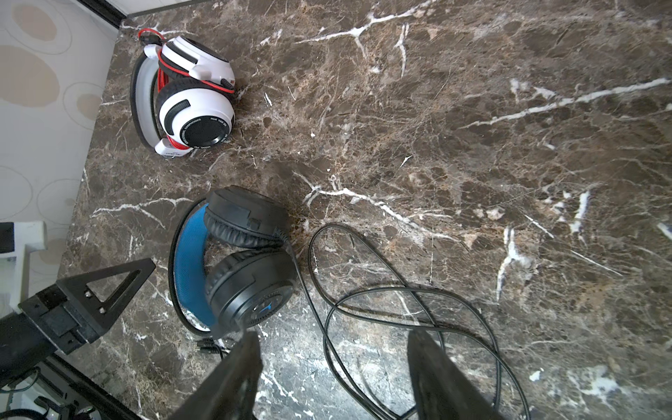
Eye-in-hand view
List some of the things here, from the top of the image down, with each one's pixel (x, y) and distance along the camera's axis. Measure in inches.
- white headphones: [182, 90], 12.0 in
- black headphones: [246, 288], 9.2 in
- black cable: [208, 345], 13.6 in

